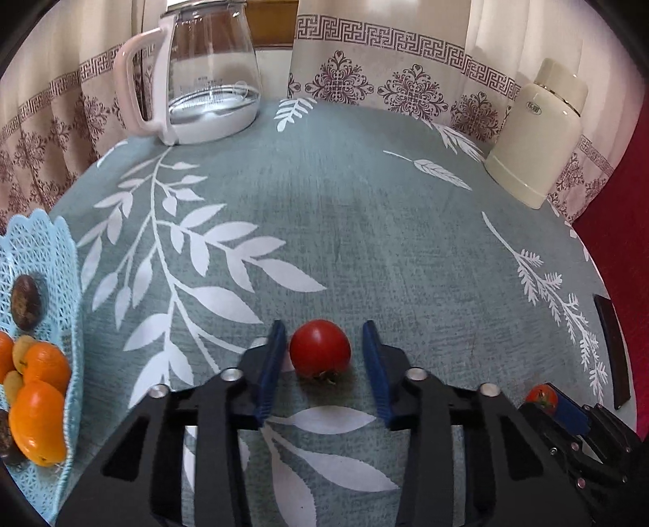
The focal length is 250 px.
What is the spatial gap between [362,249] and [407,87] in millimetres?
432

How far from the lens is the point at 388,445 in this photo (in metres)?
0.098

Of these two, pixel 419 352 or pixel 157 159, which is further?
pixel 157 159

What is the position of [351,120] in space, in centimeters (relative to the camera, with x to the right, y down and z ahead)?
(4.3, -21.1, 31.9)

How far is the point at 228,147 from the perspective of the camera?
0.796 ft

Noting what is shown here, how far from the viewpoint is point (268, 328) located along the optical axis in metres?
0.130

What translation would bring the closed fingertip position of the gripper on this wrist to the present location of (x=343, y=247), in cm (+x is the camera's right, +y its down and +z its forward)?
(1.5, -4.7, 4.0)

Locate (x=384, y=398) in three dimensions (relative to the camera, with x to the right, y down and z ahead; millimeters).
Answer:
(22, 46, 75)

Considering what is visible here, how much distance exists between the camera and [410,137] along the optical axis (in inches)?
12.32

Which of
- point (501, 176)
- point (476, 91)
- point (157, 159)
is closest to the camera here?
point (157, 159)

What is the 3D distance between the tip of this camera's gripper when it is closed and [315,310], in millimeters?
14

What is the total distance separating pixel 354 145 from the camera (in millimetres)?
267

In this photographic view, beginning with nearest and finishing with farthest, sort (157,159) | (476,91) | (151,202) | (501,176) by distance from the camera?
(151,202) < (157,159) < (501,176) < (476,91)

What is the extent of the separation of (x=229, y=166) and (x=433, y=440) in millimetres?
249

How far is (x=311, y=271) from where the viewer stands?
0.156 m

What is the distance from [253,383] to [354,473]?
0.071 m

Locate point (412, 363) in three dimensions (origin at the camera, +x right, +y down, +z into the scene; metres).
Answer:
(0.051, 0.055, 0.127)

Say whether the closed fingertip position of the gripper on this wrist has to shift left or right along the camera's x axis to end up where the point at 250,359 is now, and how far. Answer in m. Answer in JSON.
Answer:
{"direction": "left", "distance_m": 0.028}

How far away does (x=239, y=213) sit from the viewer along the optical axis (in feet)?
0.583

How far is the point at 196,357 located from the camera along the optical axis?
0.372ft

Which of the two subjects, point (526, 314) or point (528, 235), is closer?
point (526, 314)

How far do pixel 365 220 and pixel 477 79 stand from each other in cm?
51.7

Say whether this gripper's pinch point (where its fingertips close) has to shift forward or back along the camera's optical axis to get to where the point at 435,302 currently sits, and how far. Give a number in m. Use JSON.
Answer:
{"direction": "forward", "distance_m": 0.023}

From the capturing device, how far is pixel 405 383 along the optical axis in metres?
0.076

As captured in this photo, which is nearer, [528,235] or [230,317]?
[230,317]

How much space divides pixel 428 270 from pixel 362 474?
5.42 inches

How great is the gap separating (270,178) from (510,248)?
0.242 metres
